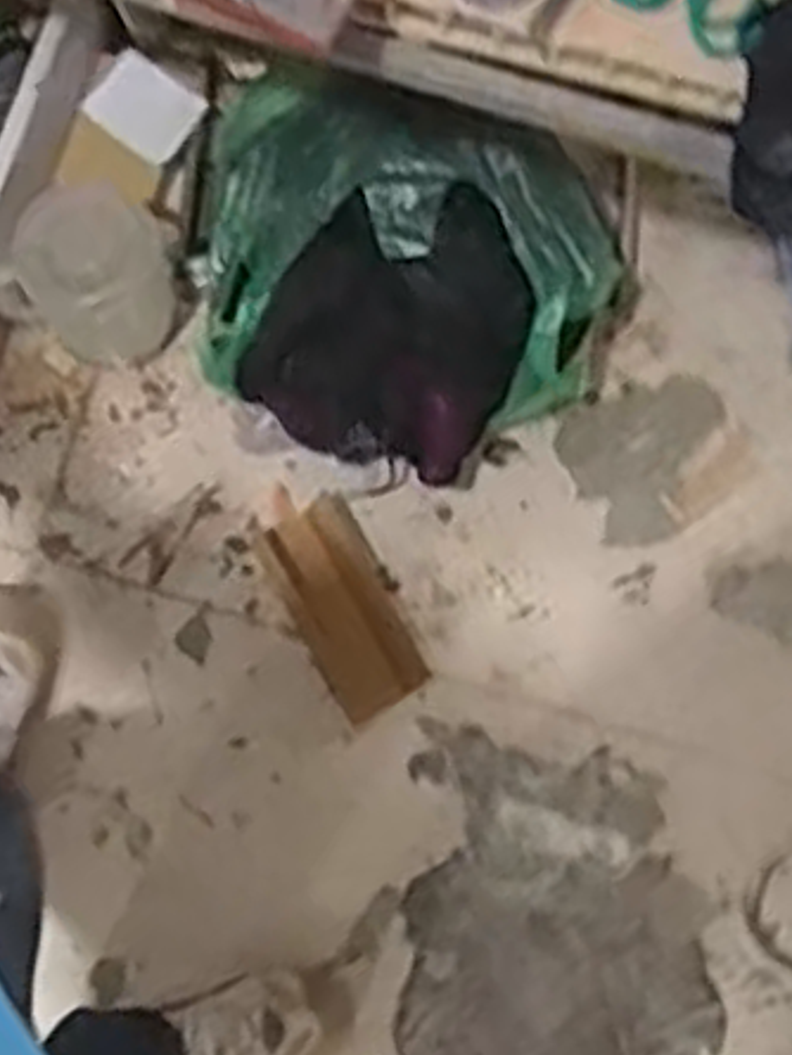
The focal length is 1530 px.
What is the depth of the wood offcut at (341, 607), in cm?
142.2
